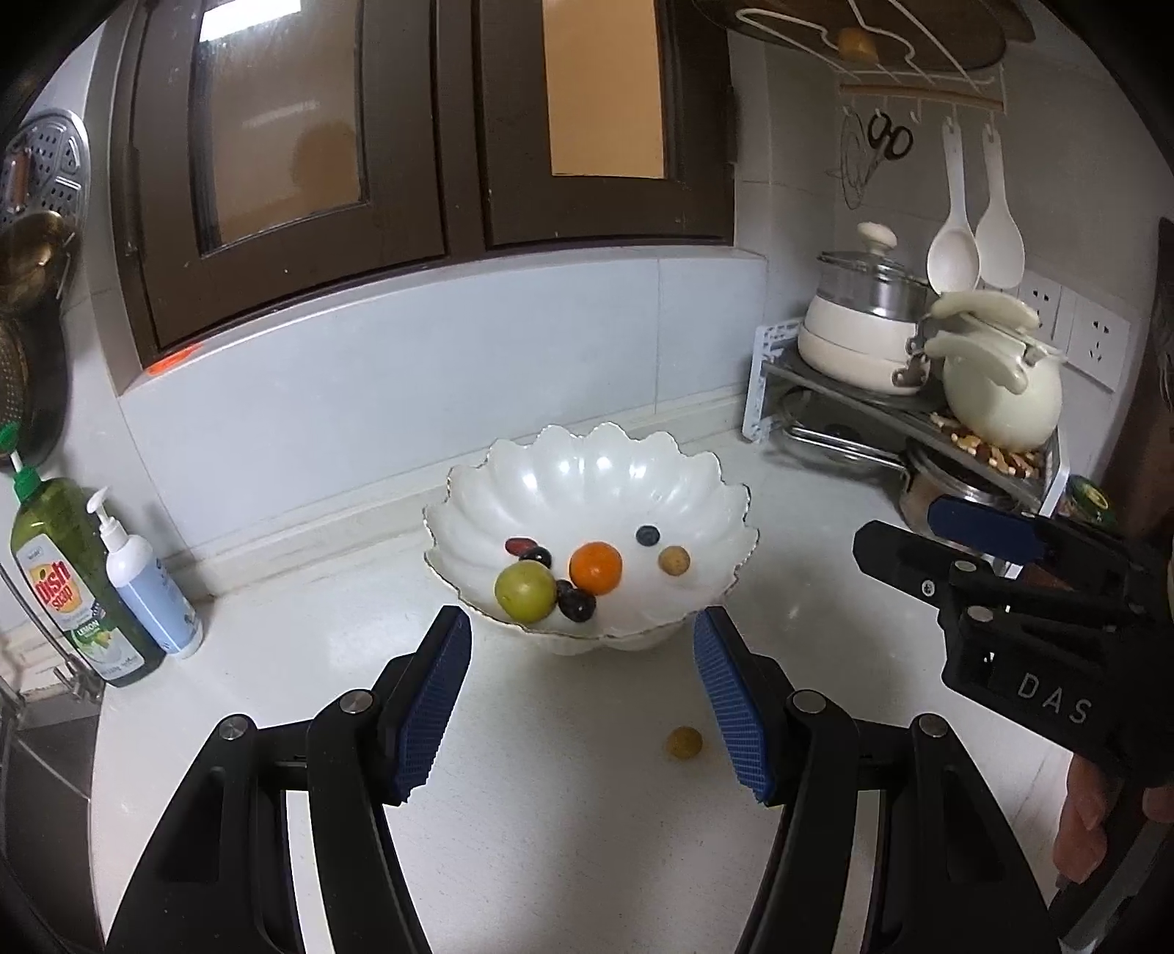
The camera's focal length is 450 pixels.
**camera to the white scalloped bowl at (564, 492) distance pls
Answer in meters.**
0.487 meters

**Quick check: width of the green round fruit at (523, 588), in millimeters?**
46 millimeters

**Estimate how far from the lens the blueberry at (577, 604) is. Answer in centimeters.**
34.8 centimeters

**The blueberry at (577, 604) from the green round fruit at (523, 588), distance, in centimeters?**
4.5 centimeters

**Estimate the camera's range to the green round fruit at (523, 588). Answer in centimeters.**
33.3 centimeters

